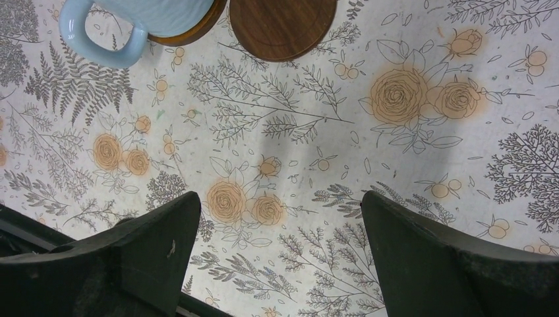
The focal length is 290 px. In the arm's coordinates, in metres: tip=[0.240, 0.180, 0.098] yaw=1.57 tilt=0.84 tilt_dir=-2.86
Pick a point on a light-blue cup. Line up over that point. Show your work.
Light-blue cup: pixel (161, 18)
Spot straight below the gripper: (316, 175)
Error right in the picture ≈ -0.111 m
Error up in the picture ≈ 0.124 m
Picture right, in the arm's axes = (cos(yaw), sin(yaw)) = (cos(1.57), sin(1.57)) = (0.001, 1.000)
Picture up, in the arm's axes = (-sin(yaw), cos(yaw)) = (-1.000, 0.001)
Move = error right × picture right + error up × picture up = -0.111 × (0.001, 1.000) + 0.124 × (-1.000, 0.001) = (-0.124, -0.111) m
Goal = tip + move = (0.240, 0.180) + (-0.124, -0.111) = (0.116, 0.069) m
Length of the move = √((-0.124)² + (-0.111)²) = 0.166 m
Lined up already (within 0.02 m)? 0.166 ≥ 0.02, so no
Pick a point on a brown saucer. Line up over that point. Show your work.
Brown saucer: pixel (280, 28)
Spot straight below the gripper: (316, 175)
Error right in the picture ≈ -0.028 m
Error up in the picture ≈ 0.120 m
Picture right, in the arm's axes = (cos(yaw), sin(yaw)) = (cos(1.57), sin(1.57)) = (0.001, 1.000)
Picture up, in the arm's axes = (-sin(yaw), cos(yaw)) = (-1.000, 0.001)
Move = error right × picture right + error up × picture up = -0.028 × (0.001, 1.000) + 0.120 × (-1.000, 0.001) = (-0.120, -0.028) m
Goal = tip + move = (0.240, 0.180) + (-0.120, -0.028) = (0.120, 0.152) m
Length of the move = √((-0.120)² + (-0.028)²) = 0.123 m
Lined up already (within 0.02 m)? 0.123 ≥ 0.02, so no
